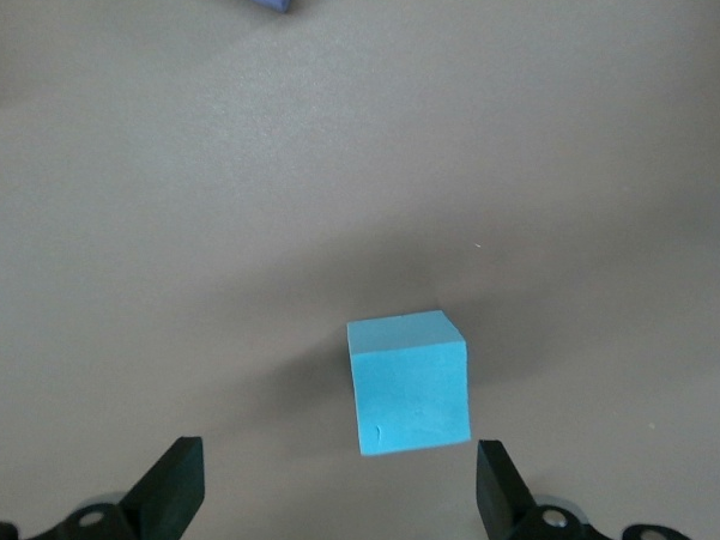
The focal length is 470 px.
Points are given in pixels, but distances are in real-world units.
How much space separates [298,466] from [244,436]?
4.2cm

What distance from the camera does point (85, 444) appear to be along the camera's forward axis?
0.30 meters

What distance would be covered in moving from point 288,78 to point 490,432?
0.26m

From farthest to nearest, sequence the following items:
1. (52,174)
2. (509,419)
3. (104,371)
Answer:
(509,419) > (104,371) > (52,174)

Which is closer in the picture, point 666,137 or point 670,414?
point 666,137

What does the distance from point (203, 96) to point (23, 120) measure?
0.331 feet

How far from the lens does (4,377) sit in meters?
0.29

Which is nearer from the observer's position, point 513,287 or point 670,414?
point 513,287

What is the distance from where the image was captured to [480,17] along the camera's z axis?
10.52 inches

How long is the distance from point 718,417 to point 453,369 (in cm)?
22.9

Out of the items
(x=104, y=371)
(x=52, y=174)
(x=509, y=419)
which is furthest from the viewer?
(x=509, y=419)

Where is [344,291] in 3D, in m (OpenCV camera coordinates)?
(-0.010, 0.014, 0.292)

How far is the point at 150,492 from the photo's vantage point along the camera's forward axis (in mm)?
117

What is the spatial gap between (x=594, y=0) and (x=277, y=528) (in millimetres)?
394

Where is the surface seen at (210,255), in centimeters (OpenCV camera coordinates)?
(-9.1, -0.9, 28.4)

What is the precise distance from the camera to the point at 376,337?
0.870 ft

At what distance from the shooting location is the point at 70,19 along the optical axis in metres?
0.26

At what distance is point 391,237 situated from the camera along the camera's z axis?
0.944ft

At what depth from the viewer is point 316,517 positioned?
12.62 inches

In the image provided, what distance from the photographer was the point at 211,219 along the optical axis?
28.0 cm

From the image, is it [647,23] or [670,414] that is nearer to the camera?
[647,23]

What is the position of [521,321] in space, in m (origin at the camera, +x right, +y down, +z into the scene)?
(0.106, 0.034, 0.302)

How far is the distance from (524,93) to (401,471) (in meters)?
0.26
